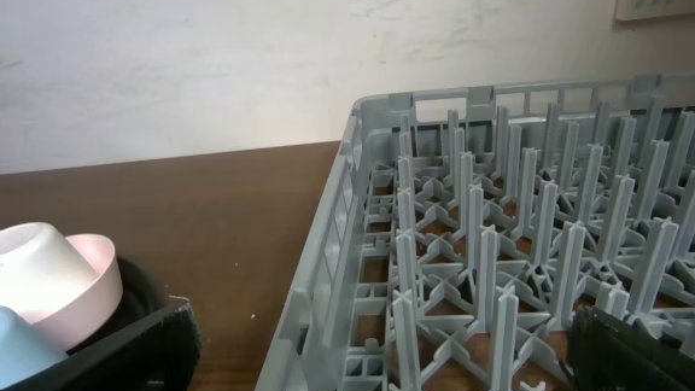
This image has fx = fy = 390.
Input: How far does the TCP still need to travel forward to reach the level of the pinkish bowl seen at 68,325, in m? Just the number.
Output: 0.144
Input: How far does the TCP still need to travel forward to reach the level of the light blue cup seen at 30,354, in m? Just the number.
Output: 0.094
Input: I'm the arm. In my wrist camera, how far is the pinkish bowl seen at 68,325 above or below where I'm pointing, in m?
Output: 0.147 down
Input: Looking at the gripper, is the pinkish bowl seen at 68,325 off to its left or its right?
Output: left
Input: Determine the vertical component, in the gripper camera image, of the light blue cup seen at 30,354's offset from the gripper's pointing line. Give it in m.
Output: 0.119 down
